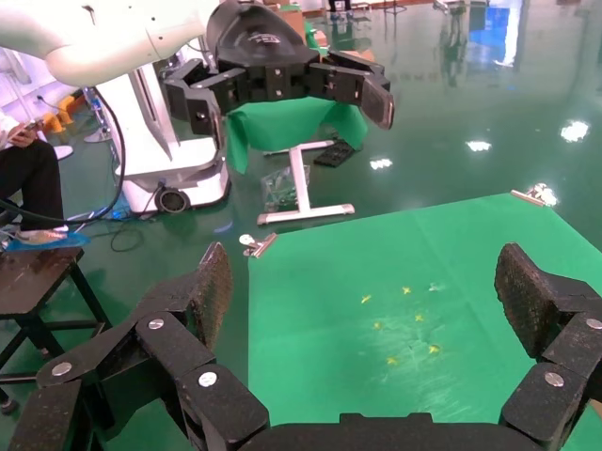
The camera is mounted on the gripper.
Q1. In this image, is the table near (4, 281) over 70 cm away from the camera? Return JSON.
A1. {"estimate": true}

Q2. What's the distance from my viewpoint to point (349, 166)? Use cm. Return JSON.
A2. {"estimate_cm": 267.0}

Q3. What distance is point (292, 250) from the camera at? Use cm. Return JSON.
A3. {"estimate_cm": 79.1}

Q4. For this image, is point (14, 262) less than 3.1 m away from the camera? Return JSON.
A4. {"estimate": true}

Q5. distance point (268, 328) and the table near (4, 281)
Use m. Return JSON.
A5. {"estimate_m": 1.074}

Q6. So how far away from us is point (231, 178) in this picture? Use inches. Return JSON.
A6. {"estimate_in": 114.4}

